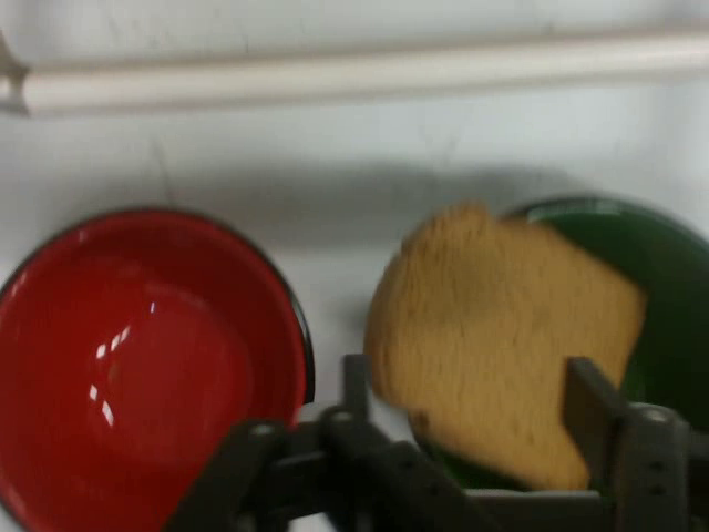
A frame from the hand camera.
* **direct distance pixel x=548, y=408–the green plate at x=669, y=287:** 0.090 m
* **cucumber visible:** No
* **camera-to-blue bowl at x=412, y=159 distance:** Not found
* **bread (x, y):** x=499, y=331
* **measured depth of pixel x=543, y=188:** 0.346 m
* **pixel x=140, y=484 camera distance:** 0.331 m
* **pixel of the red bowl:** x=133, y=366
